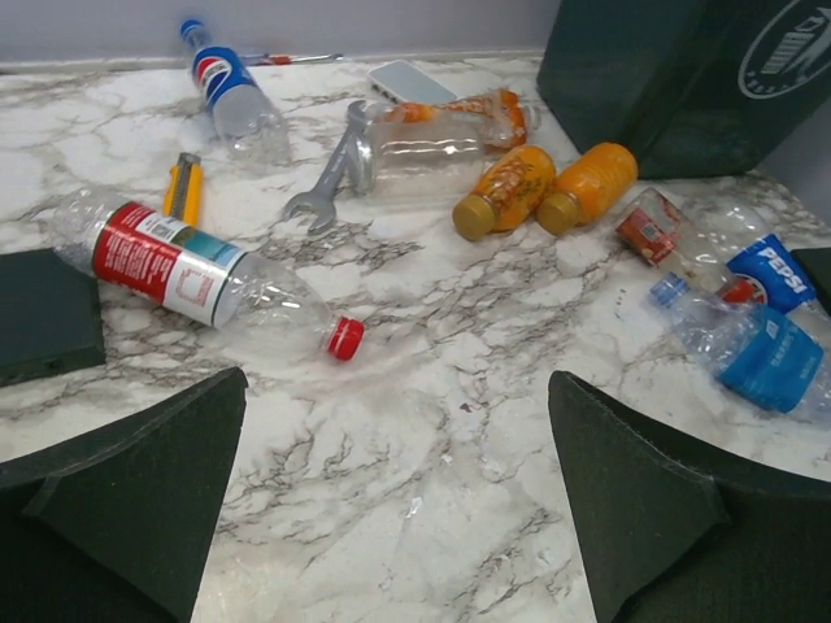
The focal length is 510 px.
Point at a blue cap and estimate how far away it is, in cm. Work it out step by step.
Position in the image: (668, 291)
Edges: (655, 303), (680, 279)
Apparent span = sqrt((680 - 655)**2 + (303 - 279)**2) = 35 px
True span ~ 3.3 cm
Depth = focal length * true span / apparent span = 510 * 3.3 / 35 = 48.1 cm
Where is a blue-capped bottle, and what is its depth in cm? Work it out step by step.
Position in the image: (249, 123)
Edges: (209, 109), (252, 80)
Apparent span = sqrt((252 - 209)**2 + (109 - 80)**2) = 52 px
True span ~ 5.1 cm
Depth = focal length * true span / apparent span = 510 * 5.1 / 52 = 50.0 cm
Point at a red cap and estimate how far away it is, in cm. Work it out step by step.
Position in the image: (347, 336)
Edges: (339, 358), (352, 320)
Apparent span = sqrt((352 - 339)**2 + (358 - 320)**2) = 40 px
True span ~ 3.0 cm
Depth = focal length * true span / apparent span = 510 * 3.0 / 40 = 38.2 cm
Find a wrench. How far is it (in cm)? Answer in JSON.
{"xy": [318, 200], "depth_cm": 49.6}
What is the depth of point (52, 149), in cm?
47.7
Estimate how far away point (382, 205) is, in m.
0.52
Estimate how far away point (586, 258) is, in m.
0.53
